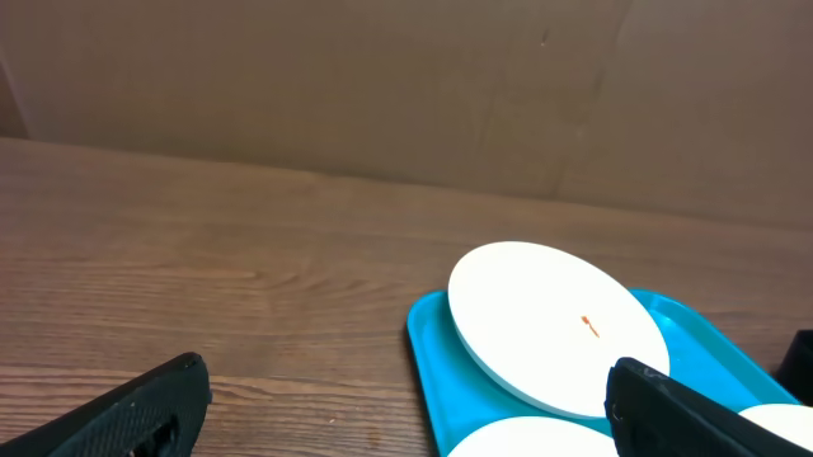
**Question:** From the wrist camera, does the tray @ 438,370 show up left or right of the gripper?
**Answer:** Should be right.

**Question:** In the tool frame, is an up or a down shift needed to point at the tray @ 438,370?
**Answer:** The gripper should go down.

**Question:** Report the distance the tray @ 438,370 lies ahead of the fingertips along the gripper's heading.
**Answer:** It's 164mm.

